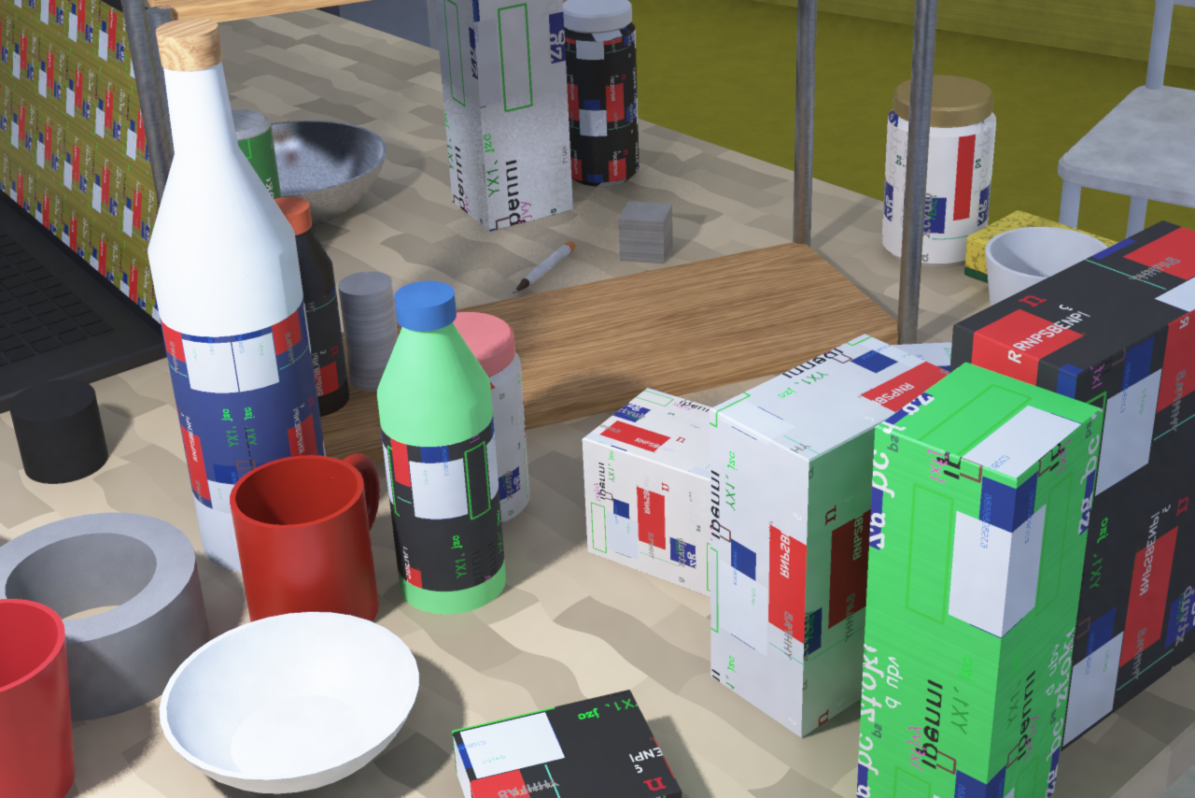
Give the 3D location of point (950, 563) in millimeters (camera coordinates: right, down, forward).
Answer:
(140, 65, 679)

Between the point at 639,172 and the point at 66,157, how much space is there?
1.508 feet

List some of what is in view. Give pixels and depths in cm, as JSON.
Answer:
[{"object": "cylinder", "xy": [368, 326], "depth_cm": 108.5}, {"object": "mug", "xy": [311, 550], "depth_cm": 86.5}]

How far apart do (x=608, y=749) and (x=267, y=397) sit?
0.27 m

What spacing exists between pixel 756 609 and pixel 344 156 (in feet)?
2.43

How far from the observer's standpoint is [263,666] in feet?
2.82

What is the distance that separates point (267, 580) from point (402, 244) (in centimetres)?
50.0

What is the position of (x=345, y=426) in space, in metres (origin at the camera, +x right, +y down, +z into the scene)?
(-0.157, 0.017, 1.071)

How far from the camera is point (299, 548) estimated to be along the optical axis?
863 mm

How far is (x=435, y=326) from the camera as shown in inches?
33.38

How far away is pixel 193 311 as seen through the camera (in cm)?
87.6

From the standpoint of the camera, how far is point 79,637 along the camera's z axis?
834 millimetres

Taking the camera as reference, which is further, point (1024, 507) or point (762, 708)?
point (762, 708)

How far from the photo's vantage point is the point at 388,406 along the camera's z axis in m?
0.86

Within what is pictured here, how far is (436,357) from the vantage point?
0.85m

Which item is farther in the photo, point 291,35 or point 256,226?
point 291,35

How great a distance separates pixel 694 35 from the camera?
4679 mm

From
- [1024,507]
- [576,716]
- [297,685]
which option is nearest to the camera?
[1024,507]
